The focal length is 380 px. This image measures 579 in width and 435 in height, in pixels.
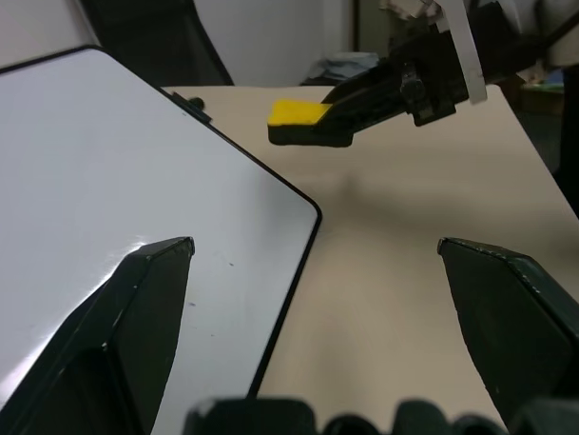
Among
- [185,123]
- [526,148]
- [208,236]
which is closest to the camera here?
[208,236]

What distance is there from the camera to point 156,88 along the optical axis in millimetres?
255

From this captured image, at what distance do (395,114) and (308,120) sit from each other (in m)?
0.06

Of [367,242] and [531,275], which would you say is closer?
[531,275]

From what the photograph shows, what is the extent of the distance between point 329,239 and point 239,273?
3.62 inches

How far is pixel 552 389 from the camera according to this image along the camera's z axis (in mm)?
62

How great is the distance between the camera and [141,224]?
18.3cm

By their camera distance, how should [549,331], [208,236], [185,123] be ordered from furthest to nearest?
[185,123], [208,236], [549,331]

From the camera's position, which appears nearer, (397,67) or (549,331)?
(549,331)

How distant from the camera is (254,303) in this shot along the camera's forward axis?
0.629 ft

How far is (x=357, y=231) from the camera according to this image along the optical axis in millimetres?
275

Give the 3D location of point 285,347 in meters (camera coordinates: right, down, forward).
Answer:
(-0.002, 0.069, 0.197)

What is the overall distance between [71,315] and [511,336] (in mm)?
80

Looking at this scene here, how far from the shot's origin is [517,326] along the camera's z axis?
0.07 m

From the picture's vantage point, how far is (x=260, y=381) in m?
0.17

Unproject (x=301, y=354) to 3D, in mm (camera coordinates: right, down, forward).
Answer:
(6, 71, 193)

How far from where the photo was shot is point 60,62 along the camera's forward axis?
0.728 feet

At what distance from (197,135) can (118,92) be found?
5.4 centimetres

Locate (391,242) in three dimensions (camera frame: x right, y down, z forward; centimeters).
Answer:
(7.1, 1.7, 26.4)

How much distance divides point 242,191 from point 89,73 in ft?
0.39

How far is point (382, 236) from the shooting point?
10.59 inches

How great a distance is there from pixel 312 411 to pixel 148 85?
25.3 cm

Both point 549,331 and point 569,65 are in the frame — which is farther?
point 569,65
